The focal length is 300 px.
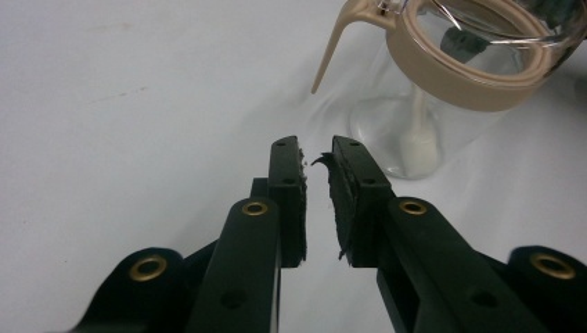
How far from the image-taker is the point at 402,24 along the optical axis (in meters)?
0.136

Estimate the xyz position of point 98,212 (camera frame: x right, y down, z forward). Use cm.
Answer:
(-11.2, 2.6, 17.1)

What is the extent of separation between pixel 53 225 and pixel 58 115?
77mm

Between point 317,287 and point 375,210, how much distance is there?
0.105 meters

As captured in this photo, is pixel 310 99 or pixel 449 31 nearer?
pixel 449 31

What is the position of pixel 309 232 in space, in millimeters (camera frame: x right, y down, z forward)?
(10, 40, 185)

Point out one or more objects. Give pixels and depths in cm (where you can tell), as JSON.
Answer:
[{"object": "jar", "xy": [478, 89], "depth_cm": 13.0}, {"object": "thin tan lever", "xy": [331, 47]}]

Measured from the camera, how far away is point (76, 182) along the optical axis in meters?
0.178

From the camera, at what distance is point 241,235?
66mm

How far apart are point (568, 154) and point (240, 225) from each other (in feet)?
0.971

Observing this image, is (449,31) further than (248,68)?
No

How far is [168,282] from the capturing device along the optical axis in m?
0.056

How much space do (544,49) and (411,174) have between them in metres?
0.099

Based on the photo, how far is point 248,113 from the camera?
219mm

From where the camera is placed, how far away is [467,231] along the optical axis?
19.8cm

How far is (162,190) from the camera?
7.21 inches

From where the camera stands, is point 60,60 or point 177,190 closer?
point 177,190

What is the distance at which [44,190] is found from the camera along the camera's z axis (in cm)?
17.3
